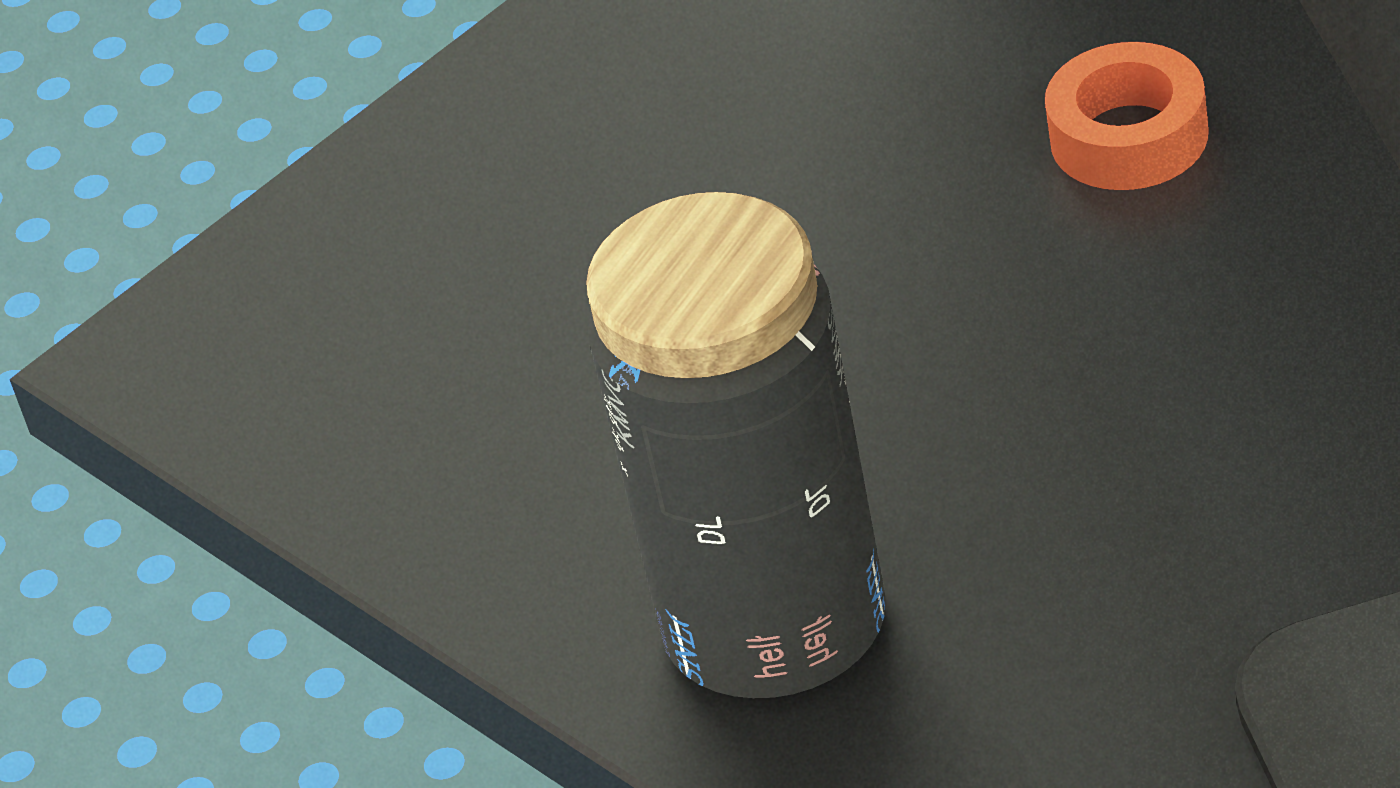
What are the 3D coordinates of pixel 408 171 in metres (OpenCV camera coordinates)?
(-0.100, -0.076, 1.432)

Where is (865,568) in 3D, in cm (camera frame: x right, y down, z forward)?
(4.8, 5.1, 121.8)

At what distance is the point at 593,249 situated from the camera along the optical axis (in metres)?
1.39

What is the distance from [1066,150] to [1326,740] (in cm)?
26.8

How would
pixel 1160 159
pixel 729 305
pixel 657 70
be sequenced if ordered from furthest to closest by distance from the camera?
pixel 657 70
pixel 1160 159
pixel 729 305

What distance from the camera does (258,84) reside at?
2977 mm

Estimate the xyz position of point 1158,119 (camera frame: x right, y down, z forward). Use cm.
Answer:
(15.0, -9.0, 136.2)

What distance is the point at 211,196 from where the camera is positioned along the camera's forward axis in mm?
2897

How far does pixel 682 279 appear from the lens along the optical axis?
114.9 centimetres

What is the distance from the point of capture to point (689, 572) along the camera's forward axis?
1.20m

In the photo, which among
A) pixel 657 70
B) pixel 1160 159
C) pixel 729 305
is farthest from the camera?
pixel 657 70

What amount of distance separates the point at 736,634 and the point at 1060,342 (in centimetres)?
17.6

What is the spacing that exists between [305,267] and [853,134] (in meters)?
0.19

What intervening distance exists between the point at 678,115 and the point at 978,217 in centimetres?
12.2

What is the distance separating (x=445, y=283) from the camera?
138.8cm

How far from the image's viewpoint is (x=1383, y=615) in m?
1.21

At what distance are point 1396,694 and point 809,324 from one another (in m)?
0.20

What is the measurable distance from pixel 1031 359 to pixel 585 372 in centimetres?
14.4

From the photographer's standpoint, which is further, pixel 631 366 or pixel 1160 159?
pixel 1160 159

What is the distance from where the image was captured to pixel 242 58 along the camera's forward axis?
3002mm

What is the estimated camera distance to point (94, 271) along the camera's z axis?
112.58 inches

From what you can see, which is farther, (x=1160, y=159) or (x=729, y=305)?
(x=1160, y=159)
